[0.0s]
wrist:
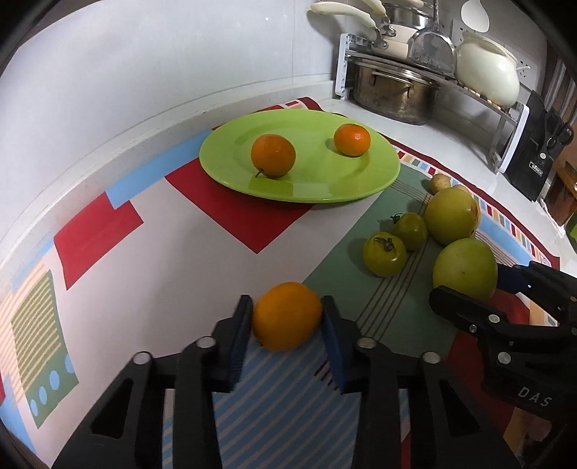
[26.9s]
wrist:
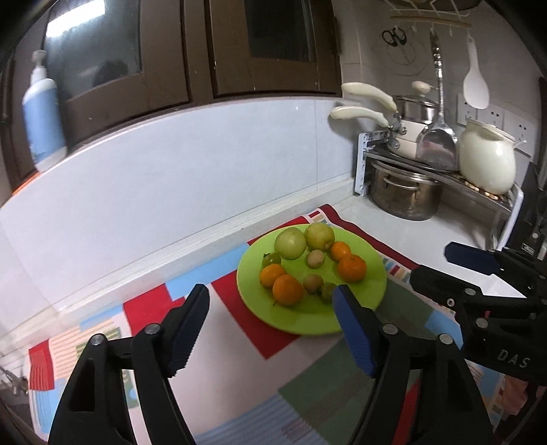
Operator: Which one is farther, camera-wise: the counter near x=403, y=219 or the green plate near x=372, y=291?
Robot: I'd go with the counter.
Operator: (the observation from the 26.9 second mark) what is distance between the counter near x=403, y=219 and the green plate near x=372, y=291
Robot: It's about 258 millimeters.
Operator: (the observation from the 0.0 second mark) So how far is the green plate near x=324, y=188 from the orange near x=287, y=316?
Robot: The distance is about 117 millimeters.
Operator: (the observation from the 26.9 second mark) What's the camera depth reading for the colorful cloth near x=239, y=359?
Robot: About 211 millimeters.
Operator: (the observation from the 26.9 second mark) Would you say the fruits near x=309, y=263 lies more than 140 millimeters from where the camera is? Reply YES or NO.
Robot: YES
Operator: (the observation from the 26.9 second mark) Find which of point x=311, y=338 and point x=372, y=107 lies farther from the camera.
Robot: Looks like point x=372, y=107.
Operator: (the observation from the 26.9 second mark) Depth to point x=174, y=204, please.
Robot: Estimated at 286 millimeters.
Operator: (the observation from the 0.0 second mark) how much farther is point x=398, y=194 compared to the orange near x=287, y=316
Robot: 101 millimeters more distance.
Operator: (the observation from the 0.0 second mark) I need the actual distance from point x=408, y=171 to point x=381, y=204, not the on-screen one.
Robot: Just about 88 millimeters.
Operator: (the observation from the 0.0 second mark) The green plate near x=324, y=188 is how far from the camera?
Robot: That's 177 millimeters.
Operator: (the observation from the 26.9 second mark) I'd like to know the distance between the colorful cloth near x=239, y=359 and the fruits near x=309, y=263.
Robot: I'd say 170 millimeters.
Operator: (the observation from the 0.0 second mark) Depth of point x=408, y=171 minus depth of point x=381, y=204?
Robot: Roughly 39 millimeters farther from the camera.
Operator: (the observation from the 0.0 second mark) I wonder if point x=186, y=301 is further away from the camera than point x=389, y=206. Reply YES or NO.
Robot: NO
